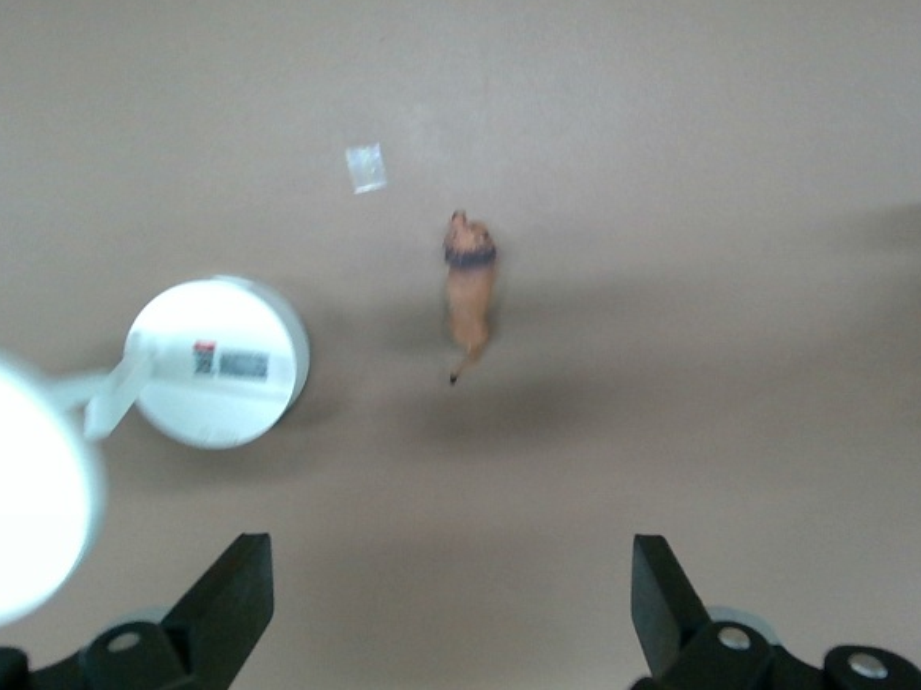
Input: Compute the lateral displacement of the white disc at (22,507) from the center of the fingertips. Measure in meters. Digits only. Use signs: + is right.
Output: -0.173
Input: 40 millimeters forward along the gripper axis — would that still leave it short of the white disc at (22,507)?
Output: Yes.
